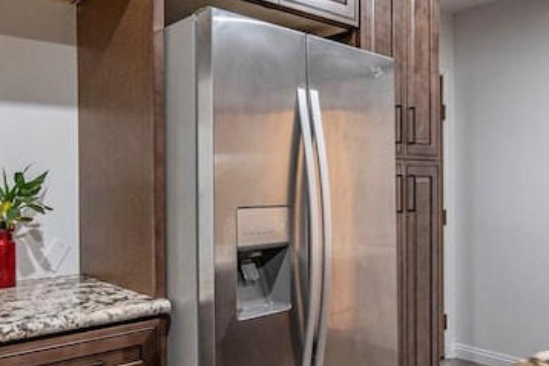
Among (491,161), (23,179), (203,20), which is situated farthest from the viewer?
(491,161)

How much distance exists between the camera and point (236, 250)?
58.4 inches

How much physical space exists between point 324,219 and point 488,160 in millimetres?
2540

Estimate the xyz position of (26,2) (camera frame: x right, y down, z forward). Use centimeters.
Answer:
(-91, -67, 182)

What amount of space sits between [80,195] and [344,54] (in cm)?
112

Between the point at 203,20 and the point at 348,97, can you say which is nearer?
the point at 203,20

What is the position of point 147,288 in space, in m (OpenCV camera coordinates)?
(-0.39, 0.33, 1.55)

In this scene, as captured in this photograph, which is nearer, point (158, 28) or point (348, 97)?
point (158, 28)

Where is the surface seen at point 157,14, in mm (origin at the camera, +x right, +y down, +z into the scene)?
(-366, -525, 1555)

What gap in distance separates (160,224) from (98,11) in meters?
0.84

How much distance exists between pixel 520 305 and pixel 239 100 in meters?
2.99

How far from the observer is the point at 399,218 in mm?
2341

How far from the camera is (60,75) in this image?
1.89m

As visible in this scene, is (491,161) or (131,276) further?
(491,161)

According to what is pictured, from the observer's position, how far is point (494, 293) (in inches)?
148

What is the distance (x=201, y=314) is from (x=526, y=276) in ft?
9.50

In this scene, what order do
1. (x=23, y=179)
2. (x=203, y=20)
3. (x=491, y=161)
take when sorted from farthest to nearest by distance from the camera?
1. (x=491, y=161)
2. (x=23, y=179)
3. (x=203, y=20)

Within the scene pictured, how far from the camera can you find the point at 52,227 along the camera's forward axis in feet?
6.13

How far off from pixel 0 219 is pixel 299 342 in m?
1.05

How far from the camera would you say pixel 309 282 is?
165 cm

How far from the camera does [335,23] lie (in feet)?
6.98

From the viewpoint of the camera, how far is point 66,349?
1.30 meters

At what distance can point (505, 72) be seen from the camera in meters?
3.67
